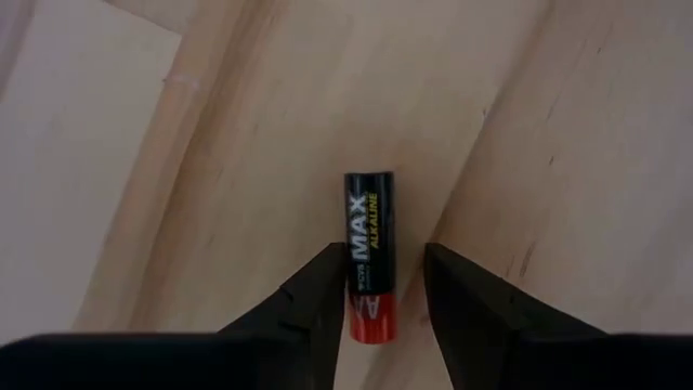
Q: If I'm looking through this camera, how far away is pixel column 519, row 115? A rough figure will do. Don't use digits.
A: four inches
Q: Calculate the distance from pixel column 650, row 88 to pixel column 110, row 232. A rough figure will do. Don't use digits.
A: seven inches
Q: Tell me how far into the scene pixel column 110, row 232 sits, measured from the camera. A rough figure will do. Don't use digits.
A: four inches
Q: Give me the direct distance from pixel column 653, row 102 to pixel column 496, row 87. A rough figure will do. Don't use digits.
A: two inches
